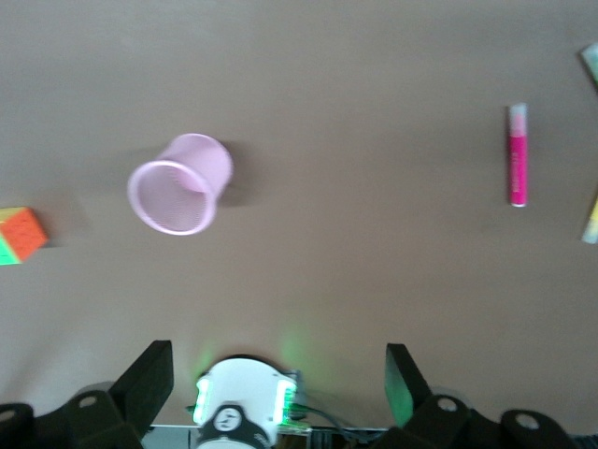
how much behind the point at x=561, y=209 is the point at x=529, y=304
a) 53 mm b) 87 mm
b
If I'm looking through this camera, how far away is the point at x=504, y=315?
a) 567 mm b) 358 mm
a
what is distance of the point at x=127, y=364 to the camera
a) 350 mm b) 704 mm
b
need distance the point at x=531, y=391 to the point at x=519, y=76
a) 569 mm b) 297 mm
a
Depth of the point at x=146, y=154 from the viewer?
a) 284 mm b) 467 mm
b
